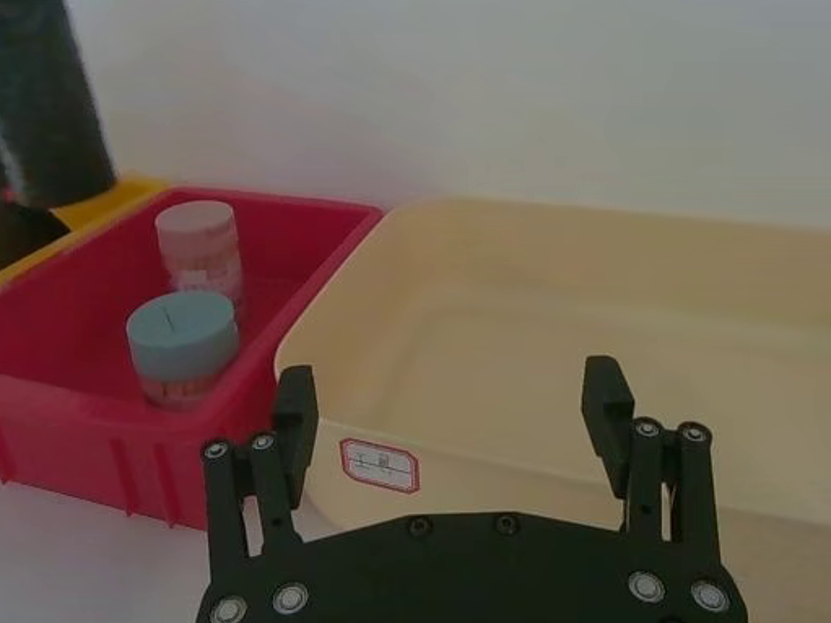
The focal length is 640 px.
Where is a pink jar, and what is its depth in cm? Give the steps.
Pixel: (199, 228)
Opposite edges: (163, 259), (237, 249)
Span in pixels = sqrt((237 - 163)^2 + (259 - 249)^2) = 75 px
Physical span ≈ 4.6 cm
Distance from the camera = focal length * physical span / span in pixels = 640 * 4.6 / 75 = 39.3 cm
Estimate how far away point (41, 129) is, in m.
0.300
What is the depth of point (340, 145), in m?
0.480
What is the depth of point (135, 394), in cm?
37.9
